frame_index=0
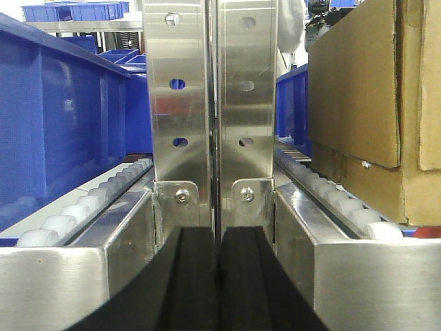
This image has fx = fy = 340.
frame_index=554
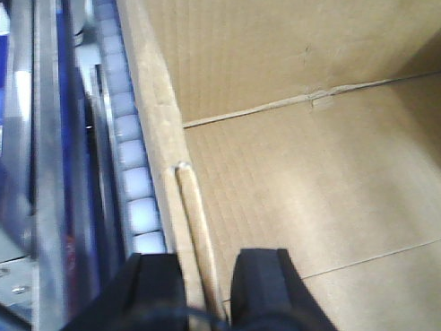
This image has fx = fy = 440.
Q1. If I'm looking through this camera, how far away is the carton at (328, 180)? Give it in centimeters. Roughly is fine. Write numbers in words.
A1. Thirty-five centimetres.

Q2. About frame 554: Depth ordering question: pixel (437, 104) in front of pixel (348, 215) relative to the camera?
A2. No.

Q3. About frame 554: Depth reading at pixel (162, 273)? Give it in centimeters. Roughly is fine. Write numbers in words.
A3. Ten centimetres.

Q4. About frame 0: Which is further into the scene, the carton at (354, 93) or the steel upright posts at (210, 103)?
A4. The carton.

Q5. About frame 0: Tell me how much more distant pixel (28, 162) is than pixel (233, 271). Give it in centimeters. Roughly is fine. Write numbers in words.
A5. Twenty-four centimetres.

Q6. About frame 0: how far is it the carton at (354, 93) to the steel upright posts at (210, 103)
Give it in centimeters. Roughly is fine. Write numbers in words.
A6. Seventeen centimetres.

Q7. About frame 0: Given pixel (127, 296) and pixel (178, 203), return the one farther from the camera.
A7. Pixel (178, 203).

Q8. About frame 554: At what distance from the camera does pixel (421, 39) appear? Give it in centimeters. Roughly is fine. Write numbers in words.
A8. Thirty-six centimetres.

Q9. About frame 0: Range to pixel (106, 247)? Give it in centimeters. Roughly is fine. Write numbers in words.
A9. Seventeen centimetres.

